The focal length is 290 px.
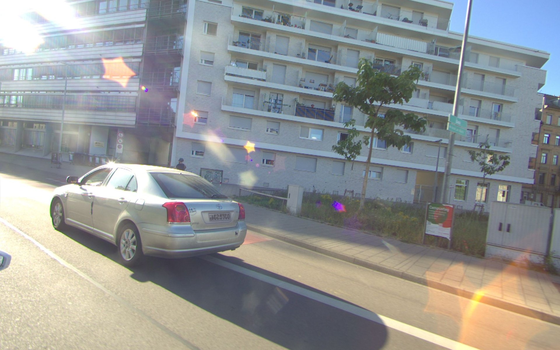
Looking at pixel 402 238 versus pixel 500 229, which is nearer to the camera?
pixel 500 229

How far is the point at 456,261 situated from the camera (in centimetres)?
674

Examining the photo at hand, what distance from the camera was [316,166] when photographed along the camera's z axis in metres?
30.3

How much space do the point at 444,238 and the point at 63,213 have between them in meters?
8.99

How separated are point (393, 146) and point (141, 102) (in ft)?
87.7

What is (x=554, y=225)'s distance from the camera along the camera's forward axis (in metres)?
6.58

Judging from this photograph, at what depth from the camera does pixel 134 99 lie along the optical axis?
28272 mm

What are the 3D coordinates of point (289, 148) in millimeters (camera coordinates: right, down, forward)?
(846, -3340, 29118)

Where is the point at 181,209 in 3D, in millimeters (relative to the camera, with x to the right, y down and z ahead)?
(-1313, 338, 3776)

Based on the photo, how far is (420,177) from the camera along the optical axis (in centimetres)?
3694

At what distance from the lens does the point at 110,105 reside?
2950 centimetres

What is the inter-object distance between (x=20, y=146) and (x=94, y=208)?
44.1 m

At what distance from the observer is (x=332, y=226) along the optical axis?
383 inches

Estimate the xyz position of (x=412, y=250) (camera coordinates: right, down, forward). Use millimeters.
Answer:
(3341, 1652, 7301)

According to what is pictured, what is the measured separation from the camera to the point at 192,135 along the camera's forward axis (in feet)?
91.0

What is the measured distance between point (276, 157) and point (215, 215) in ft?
84.8

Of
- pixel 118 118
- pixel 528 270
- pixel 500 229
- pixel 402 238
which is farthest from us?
pixel 118 118

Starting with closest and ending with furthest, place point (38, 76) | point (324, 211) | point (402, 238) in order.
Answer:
point (402, 238)
point (324, 211)
point (38, 76)

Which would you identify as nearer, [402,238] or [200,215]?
[200,215]

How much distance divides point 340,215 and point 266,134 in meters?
18.5

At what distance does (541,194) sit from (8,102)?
8397 centimetres

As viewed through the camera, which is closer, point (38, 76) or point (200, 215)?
point (200, 215)

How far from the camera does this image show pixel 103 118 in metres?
29.7
